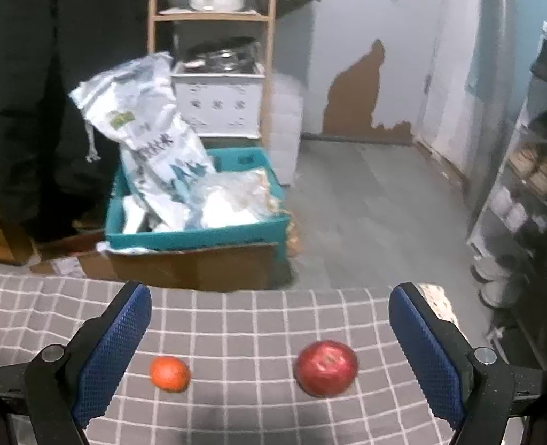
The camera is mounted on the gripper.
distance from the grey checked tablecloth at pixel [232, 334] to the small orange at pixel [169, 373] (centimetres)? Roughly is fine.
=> Roughly 10 centimetres.
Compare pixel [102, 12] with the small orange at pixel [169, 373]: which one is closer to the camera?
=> It's the small orange at pixel [169, 373].
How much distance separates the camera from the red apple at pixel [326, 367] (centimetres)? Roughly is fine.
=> Looks like 33 centimetres.
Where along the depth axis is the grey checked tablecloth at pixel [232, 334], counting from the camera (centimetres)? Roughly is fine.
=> Roughly 41 centimetres.
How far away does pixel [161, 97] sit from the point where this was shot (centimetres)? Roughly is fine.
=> 62 centimetres.
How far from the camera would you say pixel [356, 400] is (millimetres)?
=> About 351 millimetres from the camera.
